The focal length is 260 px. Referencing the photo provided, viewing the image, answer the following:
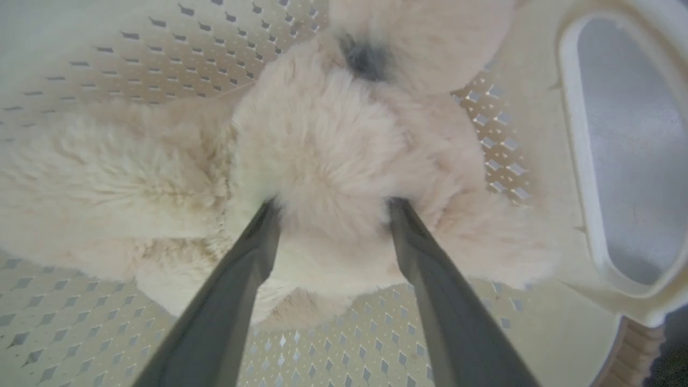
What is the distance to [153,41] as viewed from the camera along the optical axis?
0.121 m

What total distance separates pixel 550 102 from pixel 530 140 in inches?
0.77

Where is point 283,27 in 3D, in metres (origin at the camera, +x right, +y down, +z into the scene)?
(-0.032, -0.090, 0.148)

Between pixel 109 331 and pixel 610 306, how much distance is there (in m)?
0.281

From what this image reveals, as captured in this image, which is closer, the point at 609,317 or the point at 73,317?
the point at 609,317

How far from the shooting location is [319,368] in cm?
18.4

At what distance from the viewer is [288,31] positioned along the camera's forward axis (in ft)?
0.504

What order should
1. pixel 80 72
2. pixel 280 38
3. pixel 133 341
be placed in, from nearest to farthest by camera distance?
pixel 80 72
pixel 280 38
pixel 133 341

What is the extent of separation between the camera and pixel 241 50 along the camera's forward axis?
155mm

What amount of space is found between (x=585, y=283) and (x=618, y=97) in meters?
0.221

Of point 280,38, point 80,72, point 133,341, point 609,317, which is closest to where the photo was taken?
point 609,317

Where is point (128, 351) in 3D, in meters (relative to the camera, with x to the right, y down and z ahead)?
(-0.150, 0.117, 0.180)

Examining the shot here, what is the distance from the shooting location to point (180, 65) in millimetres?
147

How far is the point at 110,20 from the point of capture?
9.9 centimetres

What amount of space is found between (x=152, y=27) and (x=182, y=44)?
0.019 meters

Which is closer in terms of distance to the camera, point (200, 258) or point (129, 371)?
point (200, 258)

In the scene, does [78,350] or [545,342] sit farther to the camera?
[78,350]

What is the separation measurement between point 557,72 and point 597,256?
72mm

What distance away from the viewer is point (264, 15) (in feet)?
0.435

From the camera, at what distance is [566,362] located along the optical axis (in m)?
0.106

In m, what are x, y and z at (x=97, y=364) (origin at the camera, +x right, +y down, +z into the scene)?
(-0.158, 0.116, 0.162)

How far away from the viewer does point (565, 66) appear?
0.084 m

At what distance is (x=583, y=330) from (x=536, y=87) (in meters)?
0.101
